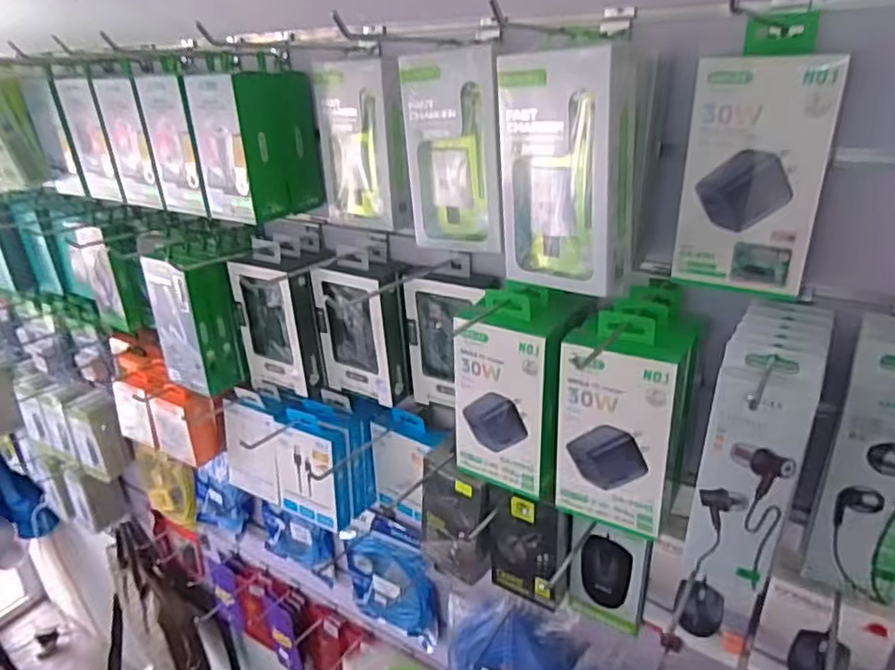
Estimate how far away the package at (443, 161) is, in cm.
52.5
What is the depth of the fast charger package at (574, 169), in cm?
44.3
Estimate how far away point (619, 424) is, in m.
0.49
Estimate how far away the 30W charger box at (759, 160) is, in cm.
44.0
